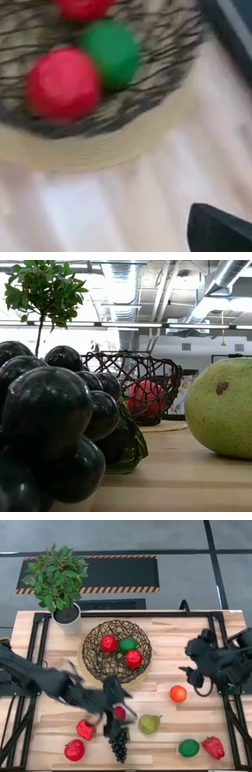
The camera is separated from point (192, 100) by 21.4 inches.
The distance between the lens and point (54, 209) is 16.8 inches.
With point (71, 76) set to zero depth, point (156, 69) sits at 3.5 inches.
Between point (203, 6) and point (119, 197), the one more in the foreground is point (119, 197).
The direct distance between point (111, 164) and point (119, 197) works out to 1.6 inches.
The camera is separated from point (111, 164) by 18.5 inches.
